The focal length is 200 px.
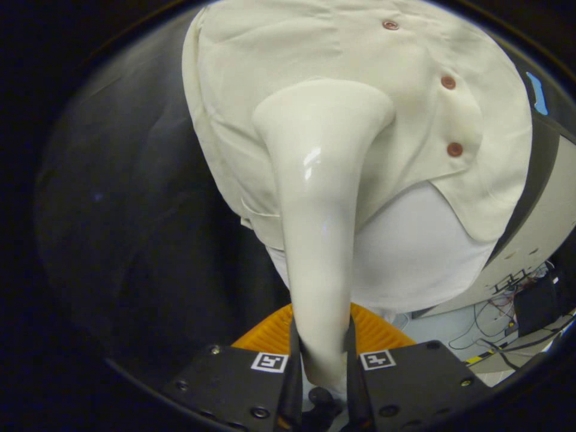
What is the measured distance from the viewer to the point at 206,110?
176mm

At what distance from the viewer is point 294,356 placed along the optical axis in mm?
72

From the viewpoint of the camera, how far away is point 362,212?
7.28 inches

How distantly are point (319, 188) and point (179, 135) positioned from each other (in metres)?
0.32

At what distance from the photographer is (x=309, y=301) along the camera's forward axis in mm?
96

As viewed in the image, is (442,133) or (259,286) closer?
(442,133)

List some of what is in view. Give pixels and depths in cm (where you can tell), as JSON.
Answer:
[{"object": "soft cream shirt", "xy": [357, 60]}, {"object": "garment steamer", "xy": [321, 180], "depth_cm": 9.9}]

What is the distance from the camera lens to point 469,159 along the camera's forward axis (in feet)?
0.36

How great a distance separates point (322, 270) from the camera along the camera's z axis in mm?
95

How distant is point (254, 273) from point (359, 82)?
1.473 feet

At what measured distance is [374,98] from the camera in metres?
0.11

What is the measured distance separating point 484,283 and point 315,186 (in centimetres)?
60.6

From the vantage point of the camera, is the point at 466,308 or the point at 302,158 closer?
the point at 302,158

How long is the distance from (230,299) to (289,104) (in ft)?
1.45

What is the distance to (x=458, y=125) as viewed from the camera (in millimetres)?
98

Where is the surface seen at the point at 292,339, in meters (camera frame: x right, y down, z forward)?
(-0.001, 0.078, 0.088)

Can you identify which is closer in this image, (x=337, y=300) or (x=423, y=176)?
(x=337, y=300)

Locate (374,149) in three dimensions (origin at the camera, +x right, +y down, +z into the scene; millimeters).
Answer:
(69, -66, 145)
